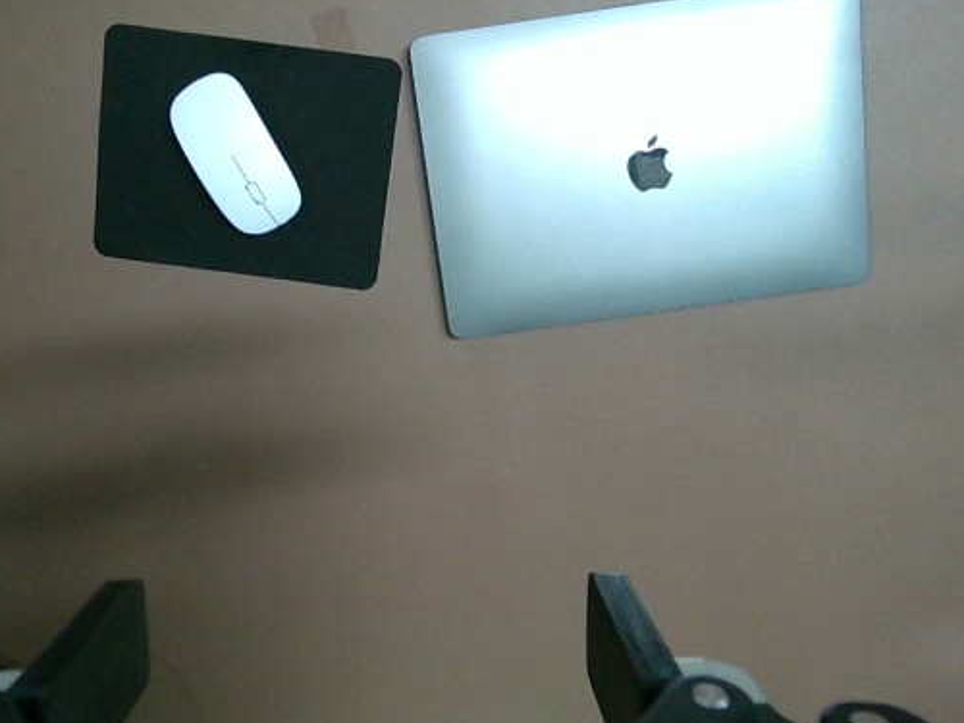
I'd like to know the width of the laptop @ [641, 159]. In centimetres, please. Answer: 21.0 centimeters
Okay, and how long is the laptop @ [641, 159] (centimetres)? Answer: 30.2 centimeters
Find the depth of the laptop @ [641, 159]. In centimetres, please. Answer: 51.6 centimeters
